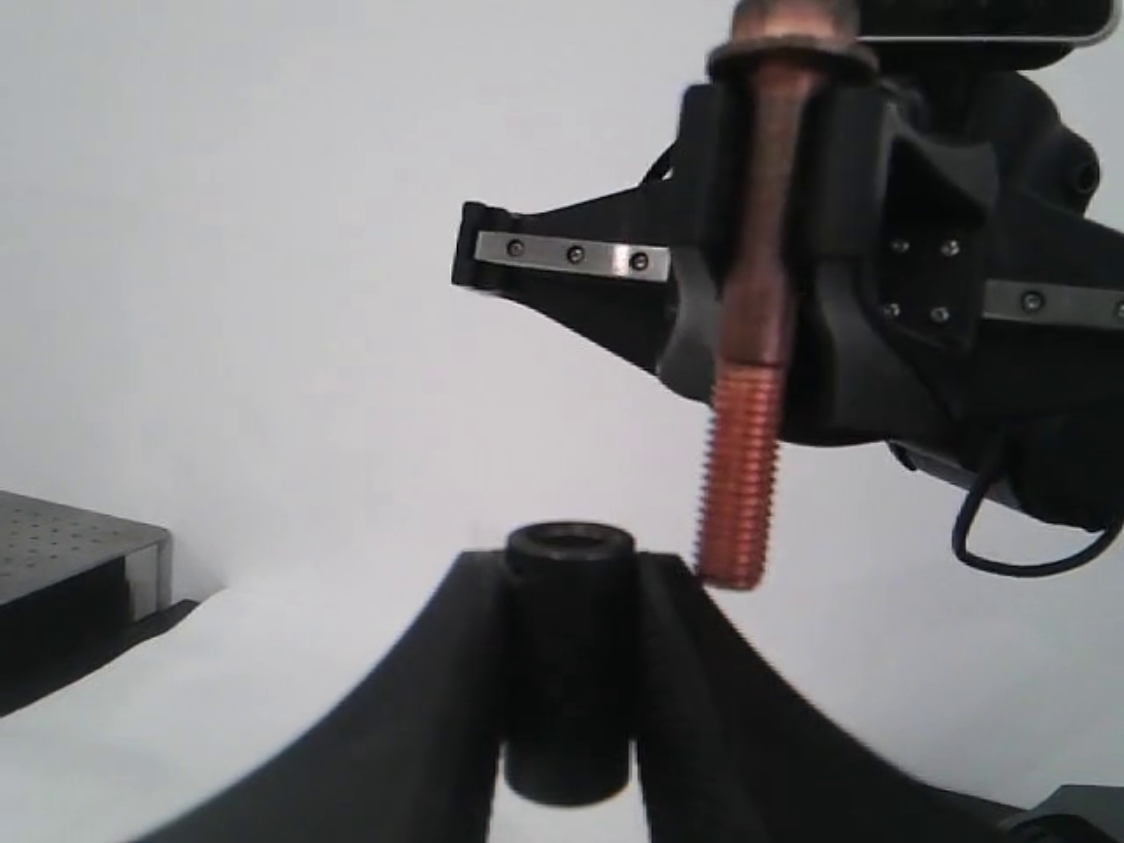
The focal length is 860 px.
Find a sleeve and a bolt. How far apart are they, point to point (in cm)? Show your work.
Sleeve: pixel (571, 655), depth ≈ 10.2 cm
Bolt: pixel (747, 424), depth ≈ 13.4 cm
Gap across the image ≈ 3.8 cm
Depth gap = 13.4 - 10.2 = 3.2 cm
Straight-line distance = sqrt(gap across the image^2 + depth gap^2) = sqrt(3.8^2 + 3.2^2) = 5.0 cm
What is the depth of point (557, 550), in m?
0.103
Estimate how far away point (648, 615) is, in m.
0.100
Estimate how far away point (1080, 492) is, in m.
0.170
